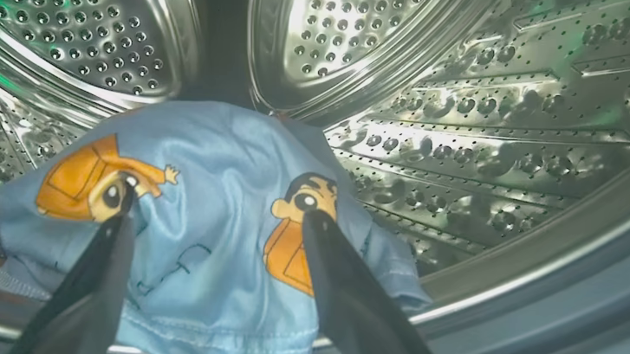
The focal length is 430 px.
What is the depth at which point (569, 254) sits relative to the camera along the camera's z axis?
0.17 m

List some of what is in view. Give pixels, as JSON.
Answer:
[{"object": "clothes", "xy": [204, 261]}]

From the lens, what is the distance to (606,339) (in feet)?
0.52

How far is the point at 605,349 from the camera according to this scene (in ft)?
0.51

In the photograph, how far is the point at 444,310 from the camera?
0.640 feet

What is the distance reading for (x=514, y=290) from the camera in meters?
0.18
